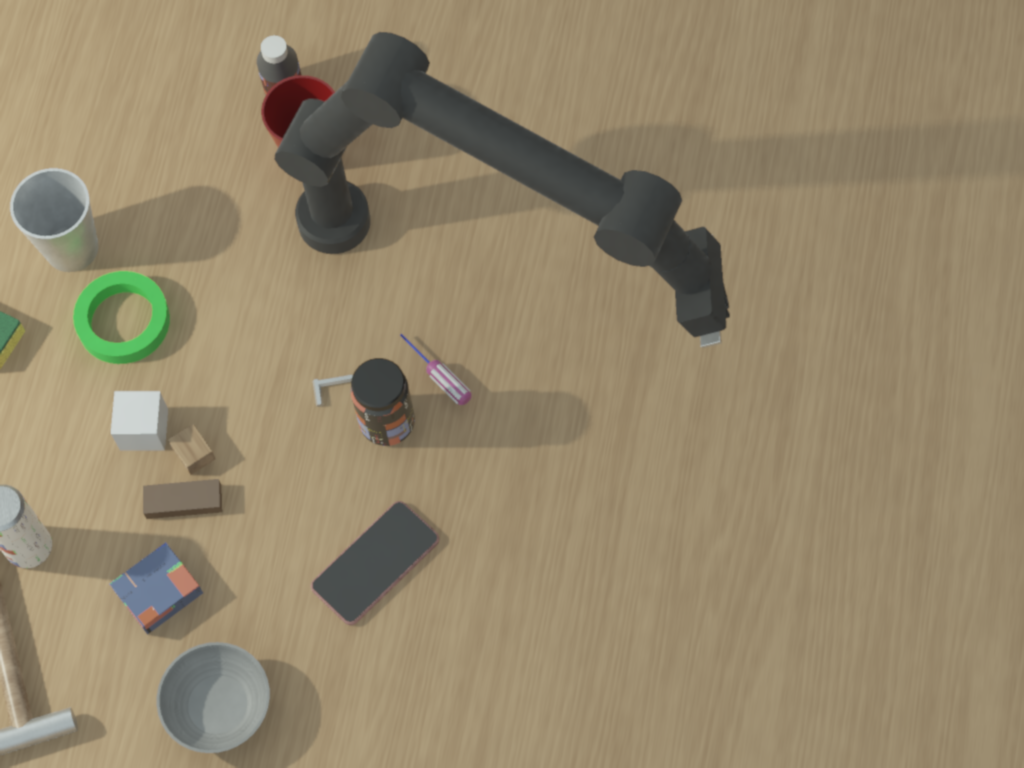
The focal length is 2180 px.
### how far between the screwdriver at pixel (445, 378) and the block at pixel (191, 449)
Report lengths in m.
around 0.30 m

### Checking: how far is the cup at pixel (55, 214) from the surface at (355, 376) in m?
around 0.45 m

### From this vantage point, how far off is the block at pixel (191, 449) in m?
around 2.45 m

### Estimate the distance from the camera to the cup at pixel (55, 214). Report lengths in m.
around 2.57 m

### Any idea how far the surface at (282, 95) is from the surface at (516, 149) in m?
around 0.50 m

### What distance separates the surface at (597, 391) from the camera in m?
around 2.49 m

